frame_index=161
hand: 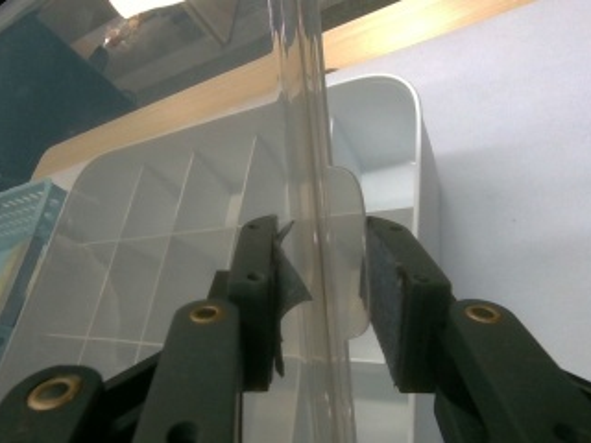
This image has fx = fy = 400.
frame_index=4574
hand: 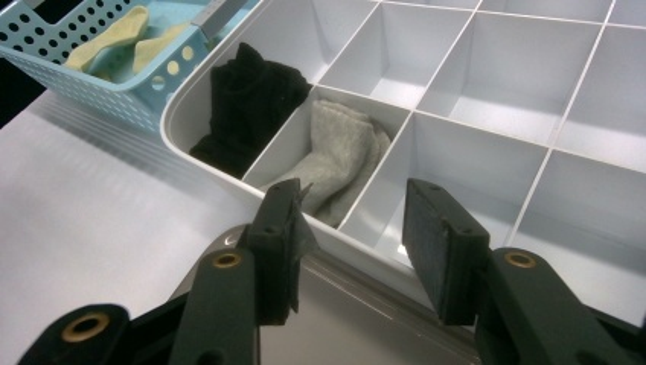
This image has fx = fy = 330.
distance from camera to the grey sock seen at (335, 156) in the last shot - 6.7 inches.
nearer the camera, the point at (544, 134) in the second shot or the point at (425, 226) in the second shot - The point at (425, 226) in the second shot.
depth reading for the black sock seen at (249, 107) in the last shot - 6.8 inches.
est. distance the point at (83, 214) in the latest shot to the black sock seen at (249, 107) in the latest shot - 7.8 inches.
